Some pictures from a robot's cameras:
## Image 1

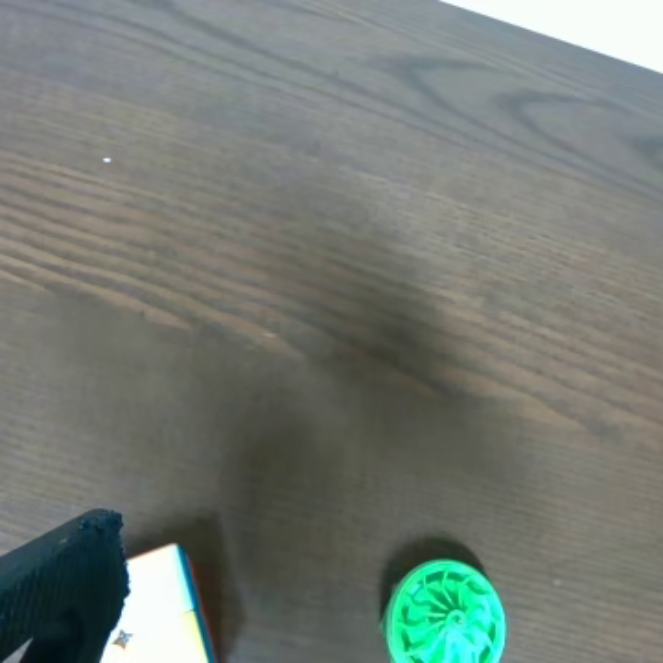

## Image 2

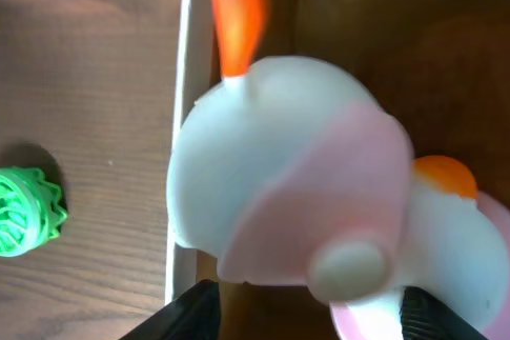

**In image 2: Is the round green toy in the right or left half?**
Left

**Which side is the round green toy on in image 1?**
Right

